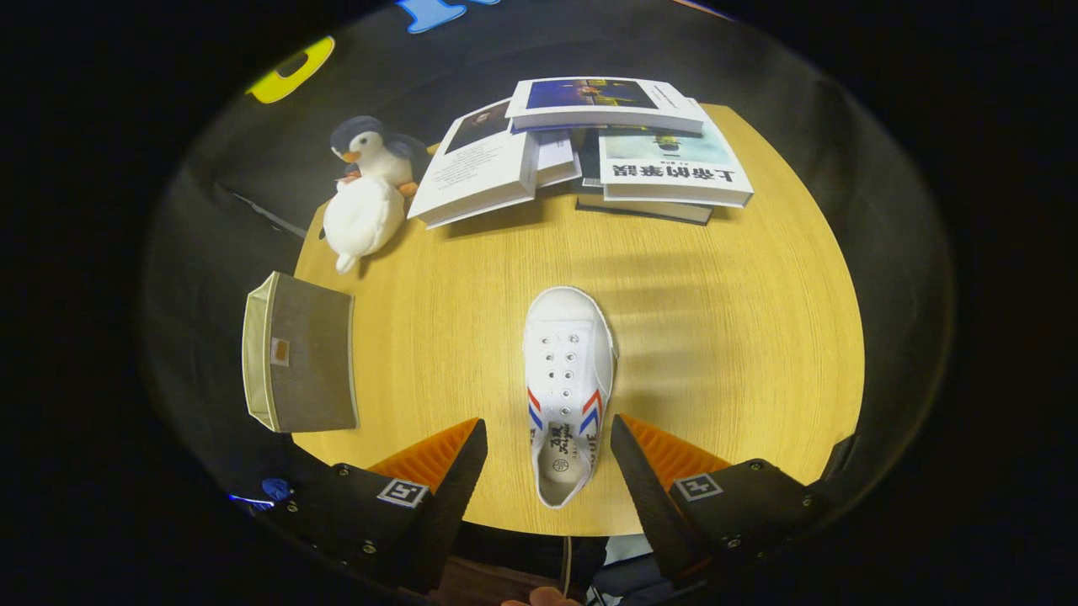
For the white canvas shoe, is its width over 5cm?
Yes.
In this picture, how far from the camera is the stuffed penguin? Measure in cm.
33.6cm.
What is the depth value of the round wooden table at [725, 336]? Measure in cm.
24.6cm.
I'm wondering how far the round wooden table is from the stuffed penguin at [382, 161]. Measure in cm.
57.6cm.
